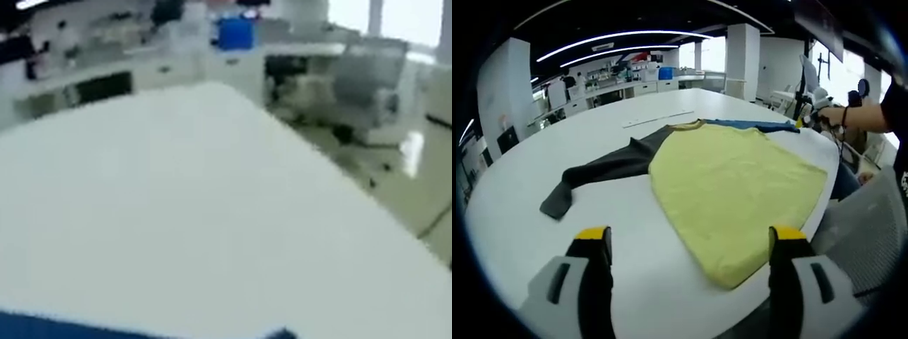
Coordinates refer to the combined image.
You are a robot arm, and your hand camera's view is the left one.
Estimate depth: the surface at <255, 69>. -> 231.3 cm
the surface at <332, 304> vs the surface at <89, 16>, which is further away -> the surface at <89, 16>
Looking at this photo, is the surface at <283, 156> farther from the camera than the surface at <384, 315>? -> yes
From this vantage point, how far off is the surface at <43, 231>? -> 32.3 cm
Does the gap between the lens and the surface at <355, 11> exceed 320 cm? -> yes
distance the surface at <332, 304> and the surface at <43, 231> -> 27.3 cm
